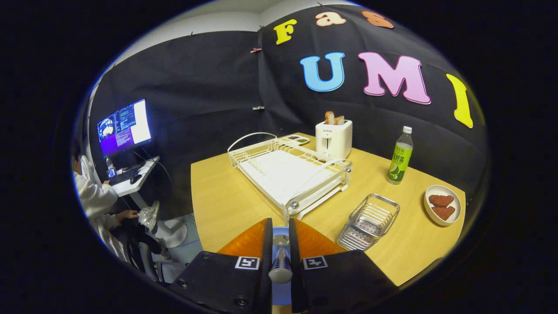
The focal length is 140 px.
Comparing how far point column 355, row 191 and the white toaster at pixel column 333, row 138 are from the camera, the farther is the white toaster at pixel column 333, row 138.
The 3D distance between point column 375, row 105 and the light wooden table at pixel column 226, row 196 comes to 78.1 cm.
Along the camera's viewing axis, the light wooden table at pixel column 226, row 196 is 41.9 cm out.
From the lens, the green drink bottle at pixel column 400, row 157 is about 32.0 cm away.
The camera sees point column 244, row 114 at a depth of 110.5 cm.
